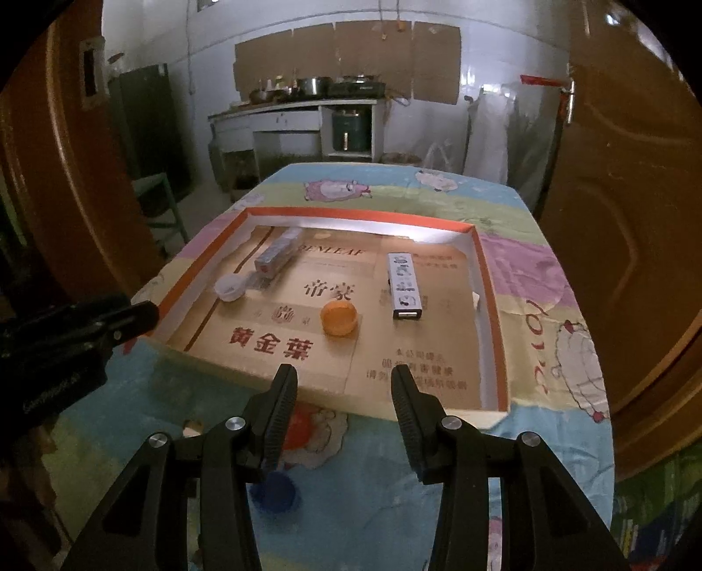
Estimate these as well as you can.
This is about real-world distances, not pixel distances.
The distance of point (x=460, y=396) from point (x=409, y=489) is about 7.9 centimeters.
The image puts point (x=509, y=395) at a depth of 14.4 centimeters.
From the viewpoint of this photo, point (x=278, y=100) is 133.4 centimeters away.
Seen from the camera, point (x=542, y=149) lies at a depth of 90.9 centimeters.
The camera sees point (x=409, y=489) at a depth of 13.8 centimeters.
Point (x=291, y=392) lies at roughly 10.3 centimeters from the camera.
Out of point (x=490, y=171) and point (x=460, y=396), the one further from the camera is point (x=490, y=171).
